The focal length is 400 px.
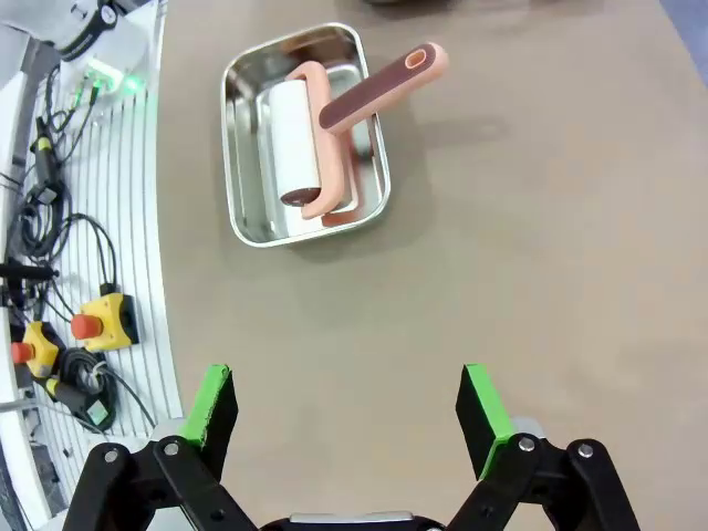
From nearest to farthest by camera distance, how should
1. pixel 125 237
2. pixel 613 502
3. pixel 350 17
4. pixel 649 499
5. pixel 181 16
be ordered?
pixel 613 502 → pixel 649 499 → pixel 350 17 → pixel 181 16 → pixel 125 237

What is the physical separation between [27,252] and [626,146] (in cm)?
96.2

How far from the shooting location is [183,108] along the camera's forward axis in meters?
0.391

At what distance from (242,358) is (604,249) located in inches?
12.89

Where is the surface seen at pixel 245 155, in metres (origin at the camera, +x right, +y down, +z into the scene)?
(-0.098, -0.102, 0.338)

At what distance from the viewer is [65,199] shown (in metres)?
0.620

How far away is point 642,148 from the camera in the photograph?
0.282 m

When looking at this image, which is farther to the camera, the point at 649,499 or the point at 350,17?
the point at 350,17

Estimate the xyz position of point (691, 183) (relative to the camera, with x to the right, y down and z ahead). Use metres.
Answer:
(0.306, -0.080, 0.267)

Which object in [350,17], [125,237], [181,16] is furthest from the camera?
[125,237]

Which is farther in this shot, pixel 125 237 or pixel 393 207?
pixel 125 237

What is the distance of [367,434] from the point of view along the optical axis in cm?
31.9

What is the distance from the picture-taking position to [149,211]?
0.565 m

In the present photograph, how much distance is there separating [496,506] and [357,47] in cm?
31.6

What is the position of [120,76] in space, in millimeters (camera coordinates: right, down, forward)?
(-426, -351, 580)

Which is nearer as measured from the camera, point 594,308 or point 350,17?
point 594,308

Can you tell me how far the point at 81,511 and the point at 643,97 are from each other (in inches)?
17.74

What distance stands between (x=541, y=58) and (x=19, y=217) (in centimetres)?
93.6

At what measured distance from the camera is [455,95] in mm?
324

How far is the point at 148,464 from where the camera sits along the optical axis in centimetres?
8.4

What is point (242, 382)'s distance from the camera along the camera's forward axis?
1.141 feet

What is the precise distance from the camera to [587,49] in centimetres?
29.8

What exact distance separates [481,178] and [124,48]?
0.650 m
